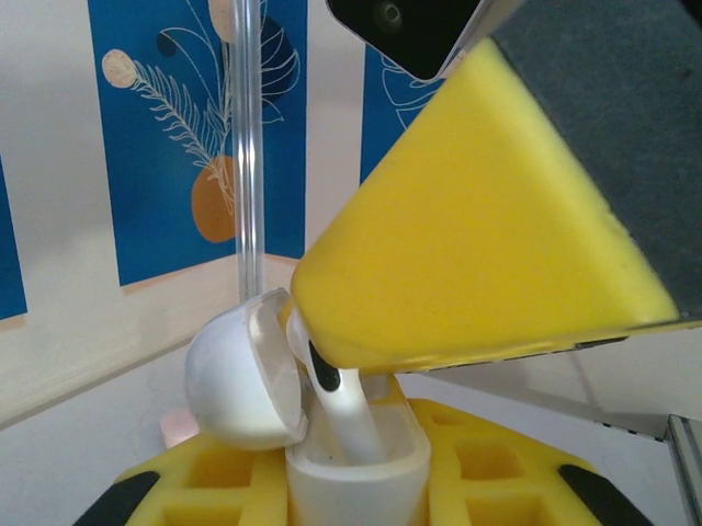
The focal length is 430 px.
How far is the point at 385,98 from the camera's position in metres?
0.690

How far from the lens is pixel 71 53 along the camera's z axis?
1.761 ft

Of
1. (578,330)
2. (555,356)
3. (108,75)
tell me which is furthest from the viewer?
(555,356)

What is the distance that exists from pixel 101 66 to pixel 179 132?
147 millimetres

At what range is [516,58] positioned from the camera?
0.138 ft

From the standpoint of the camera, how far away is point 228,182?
814mm

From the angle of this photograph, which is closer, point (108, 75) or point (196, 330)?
point (108, 75)

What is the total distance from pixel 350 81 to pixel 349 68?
0.82 inches

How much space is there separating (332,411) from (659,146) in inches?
1.90

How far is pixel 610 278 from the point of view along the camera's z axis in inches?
1.50

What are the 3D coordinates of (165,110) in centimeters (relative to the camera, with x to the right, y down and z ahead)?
(-29.1, -23.7, 66.7)

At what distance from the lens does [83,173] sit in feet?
1.877

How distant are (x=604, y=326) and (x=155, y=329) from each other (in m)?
0.766

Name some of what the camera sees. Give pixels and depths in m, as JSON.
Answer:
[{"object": "white charging case", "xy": [358, 471], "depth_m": 0.053}]

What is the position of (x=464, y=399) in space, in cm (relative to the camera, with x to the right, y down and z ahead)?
(15.9, 19.4, 60.7)

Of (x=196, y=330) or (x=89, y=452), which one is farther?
(x=196, y=330)

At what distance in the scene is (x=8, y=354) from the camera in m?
0.524

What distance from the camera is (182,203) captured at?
0.726m
